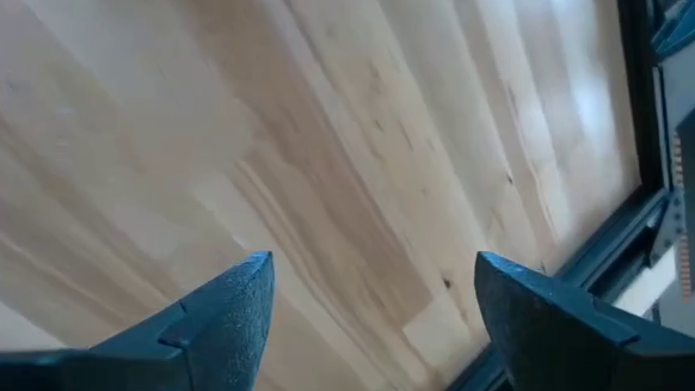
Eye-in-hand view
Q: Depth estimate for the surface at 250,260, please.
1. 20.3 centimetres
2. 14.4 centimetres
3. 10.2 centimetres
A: 3
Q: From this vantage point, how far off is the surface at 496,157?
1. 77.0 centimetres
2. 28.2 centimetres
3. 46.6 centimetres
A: 2
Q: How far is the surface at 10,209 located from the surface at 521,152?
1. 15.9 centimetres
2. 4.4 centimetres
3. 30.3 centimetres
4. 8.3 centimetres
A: 3
